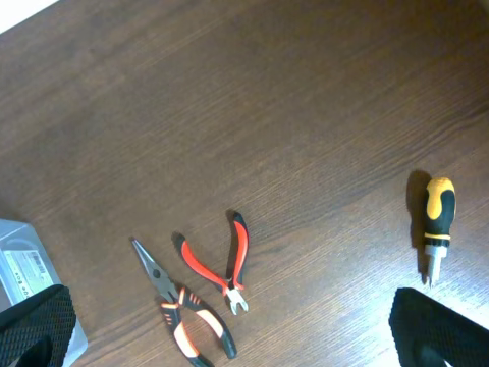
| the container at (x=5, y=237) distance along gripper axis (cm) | 19.1 |
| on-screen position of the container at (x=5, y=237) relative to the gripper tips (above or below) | above |
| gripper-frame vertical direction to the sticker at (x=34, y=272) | down |
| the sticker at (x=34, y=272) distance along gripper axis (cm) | 18.6 |
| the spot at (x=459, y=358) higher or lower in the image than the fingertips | lower |
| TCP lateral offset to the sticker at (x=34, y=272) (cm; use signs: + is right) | -19.7 |
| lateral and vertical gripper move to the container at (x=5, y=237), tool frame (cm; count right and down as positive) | -21.8, 10.7 |
